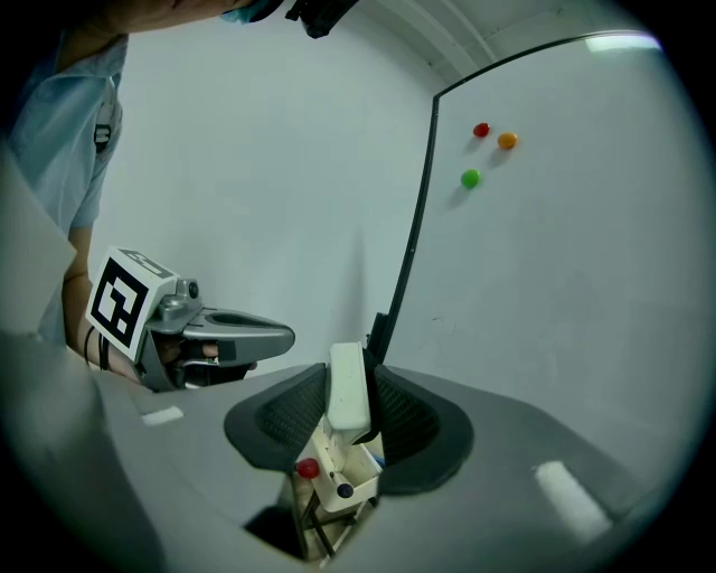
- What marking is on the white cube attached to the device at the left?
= It has a black and white square marker pattern, like a simple code tag.
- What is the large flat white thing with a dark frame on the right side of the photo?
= It looks like a whiteboard.
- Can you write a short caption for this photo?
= A gripper holds a pale block near a whiteboard while a person stands to the left with another gripping device.
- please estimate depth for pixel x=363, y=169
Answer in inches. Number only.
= 25.8
